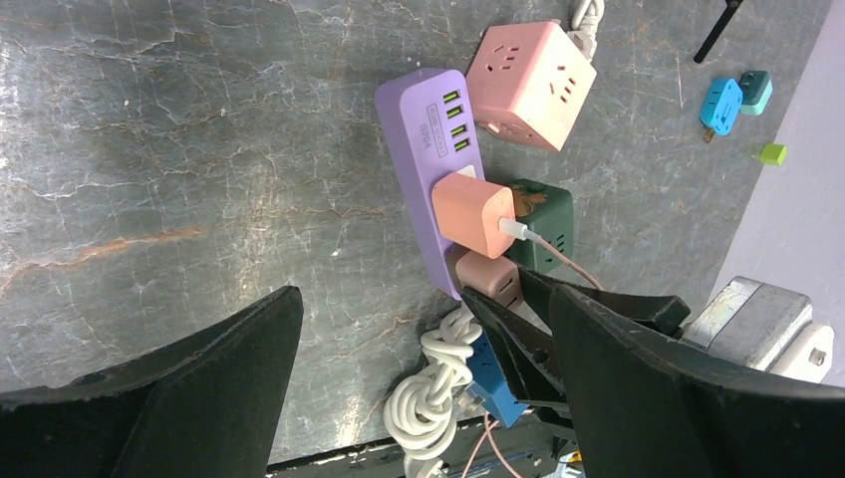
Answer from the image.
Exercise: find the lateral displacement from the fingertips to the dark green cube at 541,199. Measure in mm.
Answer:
85 millimeters to the right, roughly.
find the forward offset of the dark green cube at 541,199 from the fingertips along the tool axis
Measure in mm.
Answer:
142 millimeters in the pointing direction.
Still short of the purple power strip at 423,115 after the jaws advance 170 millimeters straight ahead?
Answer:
nope
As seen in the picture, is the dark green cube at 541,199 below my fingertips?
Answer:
Nope.
